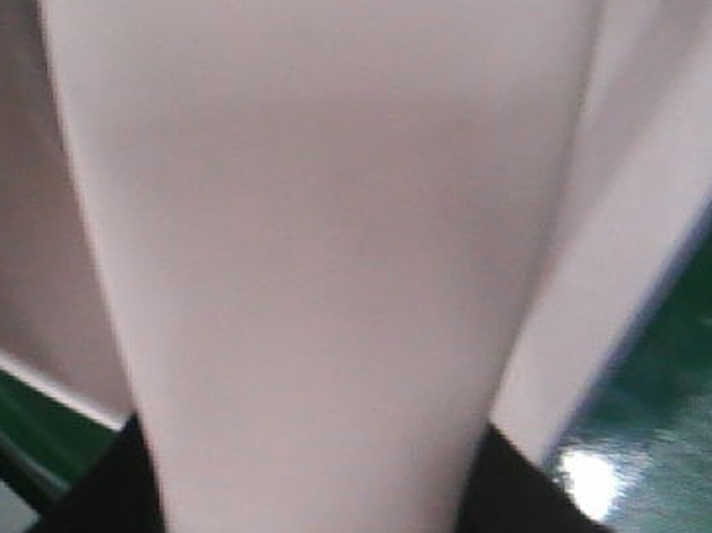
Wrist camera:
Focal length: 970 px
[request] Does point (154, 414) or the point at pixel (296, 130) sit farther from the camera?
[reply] point (154, 414)
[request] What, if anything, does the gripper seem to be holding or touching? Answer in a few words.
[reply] A pale, smooth, tapered object
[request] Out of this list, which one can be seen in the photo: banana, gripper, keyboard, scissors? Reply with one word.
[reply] Gripper
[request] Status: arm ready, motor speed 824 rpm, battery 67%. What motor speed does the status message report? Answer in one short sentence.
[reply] The motor speed is 824 rpm.
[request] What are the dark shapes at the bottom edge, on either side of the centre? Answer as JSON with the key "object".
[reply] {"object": "gripper fingers"}
